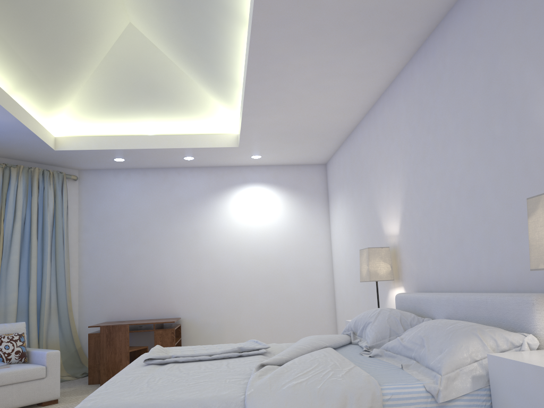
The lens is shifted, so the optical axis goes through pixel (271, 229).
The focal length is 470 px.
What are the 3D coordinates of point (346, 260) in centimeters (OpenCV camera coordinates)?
(86, 36, 541)

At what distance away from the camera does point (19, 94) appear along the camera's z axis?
4.30m

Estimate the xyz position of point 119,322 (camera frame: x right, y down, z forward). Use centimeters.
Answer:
(-173, 106, 535)

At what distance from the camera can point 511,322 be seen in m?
2.06

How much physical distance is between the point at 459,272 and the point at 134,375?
1.93 m

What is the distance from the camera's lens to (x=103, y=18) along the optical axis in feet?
13.4

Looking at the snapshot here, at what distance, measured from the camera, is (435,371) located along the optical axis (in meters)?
1.90

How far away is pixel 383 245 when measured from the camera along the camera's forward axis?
4.16m

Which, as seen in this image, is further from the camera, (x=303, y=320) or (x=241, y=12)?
(x=303, y=320)

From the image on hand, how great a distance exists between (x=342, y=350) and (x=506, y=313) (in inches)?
40.9

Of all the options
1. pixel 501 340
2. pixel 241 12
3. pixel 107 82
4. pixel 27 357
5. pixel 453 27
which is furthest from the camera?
pixel 107 82

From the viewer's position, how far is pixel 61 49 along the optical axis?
13.5ft

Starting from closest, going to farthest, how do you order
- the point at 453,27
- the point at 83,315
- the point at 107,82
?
the point at 453,27, the point at 107,82, the point at 83,315

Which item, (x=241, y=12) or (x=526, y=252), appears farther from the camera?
(x=241, y=12)

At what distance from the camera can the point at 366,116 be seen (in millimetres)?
4501

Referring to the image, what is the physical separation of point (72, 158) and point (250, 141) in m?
2.09

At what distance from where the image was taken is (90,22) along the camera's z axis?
402 cm

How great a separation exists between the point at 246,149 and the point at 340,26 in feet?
8.55

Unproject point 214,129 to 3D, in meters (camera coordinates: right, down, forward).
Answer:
(-0.66, -1.14, 5.40)

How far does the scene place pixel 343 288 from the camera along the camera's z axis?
220 inches

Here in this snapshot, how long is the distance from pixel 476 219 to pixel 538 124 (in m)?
0.68

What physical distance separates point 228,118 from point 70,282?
108 inches

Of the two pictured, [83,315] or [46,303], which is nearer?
[46,303]
